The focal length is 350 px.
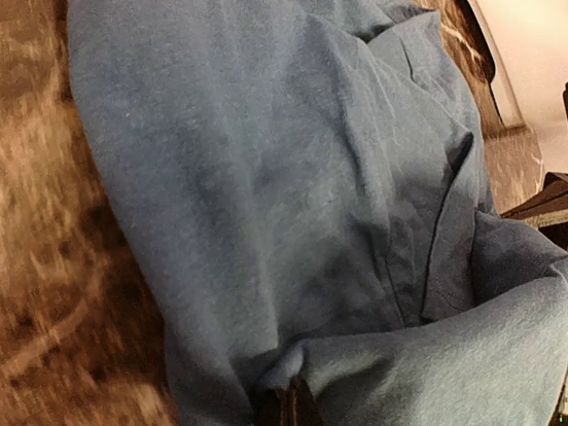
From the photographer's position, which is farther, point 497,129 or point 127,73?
point 497,129

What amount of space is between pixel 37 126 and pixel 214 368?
0.078 m

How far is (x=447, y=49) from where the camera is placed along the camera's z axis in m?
0.254

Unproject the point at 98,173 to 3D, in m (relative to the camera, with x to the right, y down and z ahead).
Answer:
(-0.048, -0.010, 0.082)

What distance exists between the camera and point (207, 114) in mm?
94

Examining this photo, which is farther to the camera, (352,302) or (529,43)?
(529,43)

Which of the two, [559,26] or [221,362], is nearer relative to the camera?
[221,362]

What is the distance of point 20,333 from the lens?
0.063m

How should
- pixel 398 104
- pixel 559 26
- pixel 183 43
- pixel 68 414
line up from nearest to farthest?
1. pixel 68 414
2. pixel 183 43
3. pixel 398 104
4. pixel 559 26

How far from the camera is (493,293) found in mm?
161

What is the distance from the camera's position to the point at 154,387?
8.2 cm

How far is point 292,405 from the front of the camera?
7.7 cm

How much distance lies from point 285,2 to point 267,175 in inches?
2.90

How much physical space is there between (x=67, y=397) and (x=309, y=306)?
0.078 m

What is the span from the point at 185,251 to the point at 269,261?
0.094 ft

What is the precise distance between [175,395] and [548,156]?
694 millimetres

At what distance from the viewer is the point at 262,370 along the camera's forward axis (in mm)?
94

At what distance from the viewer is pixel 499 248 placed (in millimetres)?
167

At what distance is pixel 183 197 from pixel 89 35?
5.3 cm

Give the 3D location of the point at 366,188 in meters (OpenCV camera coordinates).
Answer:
(0.032, -0.009, 0.132)

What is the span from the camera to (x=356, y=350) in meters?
0.100

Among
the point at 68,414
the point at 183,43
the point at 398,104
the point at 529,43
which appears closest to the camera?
the point at 68,414

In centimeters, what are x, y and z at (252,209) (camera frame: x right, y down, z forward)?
(-0.9, -0.1, 10.2)
